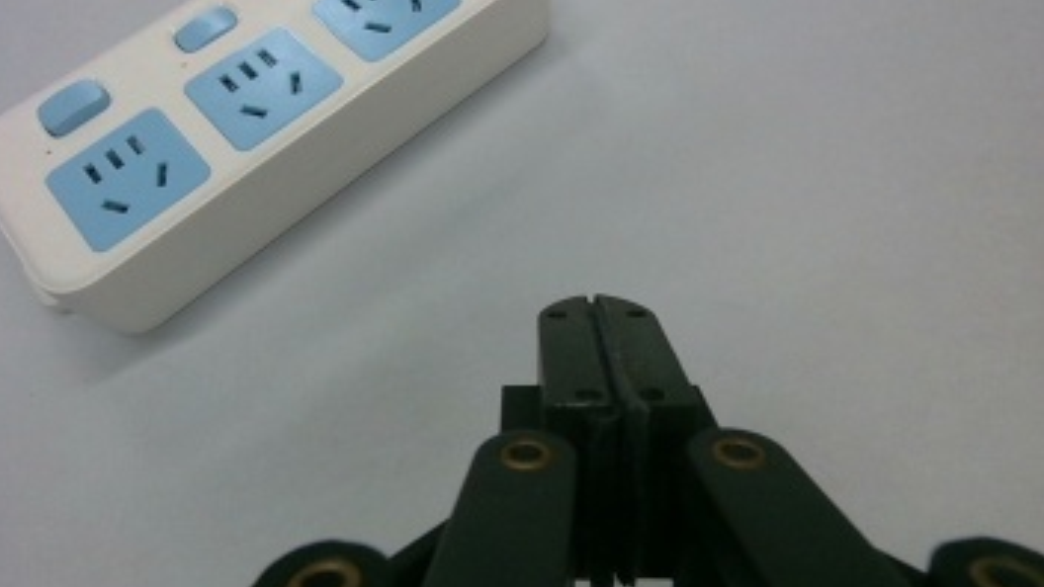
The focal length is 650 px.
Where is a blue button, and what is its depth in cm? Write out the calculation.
Location: (84, 99)
Opposite edges: (43, 126), (102, 86)
Span in the image = sqrt((102 - 43)^2 + (126 - 86)^2) = 71 px
True span ≈ 1.8 cm
Depth = focal length * true span / span in the image = 650 * 1.8 / 71 = 16.5 cm
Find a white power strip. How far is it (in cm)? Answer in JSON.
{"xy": [143, 173], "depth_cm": 16.5}
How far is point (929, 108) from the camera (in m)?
0.196
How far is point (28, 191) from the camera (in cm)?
16.5
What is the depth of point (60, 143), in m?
0.172
